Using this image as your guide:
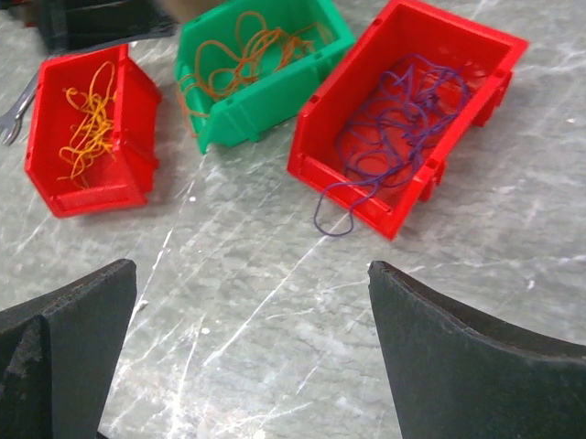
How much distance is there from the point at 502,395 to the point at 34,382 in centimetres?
9.1

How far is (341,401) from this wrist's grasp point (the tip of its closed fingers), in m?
0.246

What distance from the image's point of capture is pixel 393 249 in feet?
1.215

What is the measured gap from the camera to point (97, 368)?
11.2 centimetres

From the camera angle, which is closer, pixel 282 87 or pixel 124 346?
pixel 282 87

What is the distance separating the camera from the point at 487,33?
324mm

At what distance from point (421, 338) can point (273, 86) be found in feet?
1.017

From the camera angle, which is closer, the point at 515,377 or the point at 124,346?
the point at 515,377

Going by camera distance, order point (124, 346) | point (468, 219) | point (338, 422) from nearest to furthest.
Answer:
point (338, 422) → point (468, 219) → point (124, 346)

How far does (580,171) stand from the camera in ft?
1.160

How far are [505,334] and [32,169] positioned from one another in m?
0.460

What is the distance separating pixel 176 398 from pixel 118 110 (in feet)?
0.962

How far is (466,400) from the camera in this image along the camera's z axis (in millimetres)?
79

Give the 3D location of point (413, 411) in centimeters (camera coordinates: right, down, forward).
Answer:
(3.1, 5.1, 10.7)

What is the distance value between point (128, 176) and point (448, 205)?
0.310 metres

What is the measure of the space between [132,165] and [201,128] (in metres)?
0.083

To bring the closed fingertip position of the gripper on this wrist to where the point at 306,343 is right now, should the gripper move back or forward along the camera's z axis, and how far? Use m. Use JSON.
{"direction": "forward", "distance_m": 0.215}

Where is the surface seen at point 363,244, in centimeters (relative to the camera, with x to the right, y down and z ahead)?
(6.5, 2.3, 37.8)

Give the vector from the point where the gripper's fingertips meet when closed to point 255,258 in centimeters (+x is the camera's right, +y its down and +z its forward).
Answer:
(-2.2, 2.1, 24.9)

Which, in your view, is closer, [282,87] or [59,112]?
[282,87]

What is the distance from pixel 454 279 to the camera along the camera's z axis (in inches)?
13.84

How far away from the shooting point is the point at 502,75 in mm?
316

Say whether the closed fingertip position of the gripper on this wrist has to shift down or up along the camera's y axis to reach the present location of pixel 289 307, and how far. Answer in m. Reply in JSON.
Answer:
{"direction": "down", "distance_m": 0.065}

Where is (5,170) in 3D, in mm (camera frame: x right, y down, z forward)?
(-398, -68, 517)

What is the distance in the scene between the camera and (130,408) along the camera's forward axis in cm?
38.4

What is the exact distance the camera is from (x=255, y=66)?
457mm

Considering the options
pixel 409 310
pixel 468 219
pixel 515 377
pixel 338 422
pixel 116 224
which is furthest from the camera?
pixel 116 224
